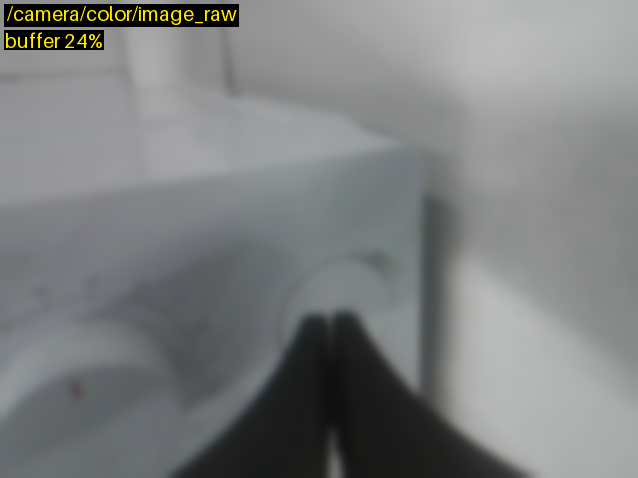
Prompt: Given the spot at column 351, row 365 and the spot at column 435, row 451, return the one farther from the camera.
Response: The spot at column 351, row 365

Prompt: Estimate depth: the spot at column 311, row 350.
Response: About 10.6cm

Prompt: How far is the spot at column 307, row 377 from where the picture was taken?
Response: About 9.7cm

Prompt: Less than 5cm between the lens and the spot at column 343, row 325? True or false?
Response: False

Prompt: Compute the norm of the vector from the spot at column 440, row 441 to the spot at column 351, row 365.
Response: About 2.5cm

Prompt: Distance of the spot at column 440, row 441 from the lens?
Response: About 7.6cm

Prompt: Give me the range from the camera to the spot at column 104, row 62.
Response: About 74.9cm

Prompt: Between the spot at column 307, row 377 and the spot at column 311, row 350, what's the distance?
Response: About 1.0cm

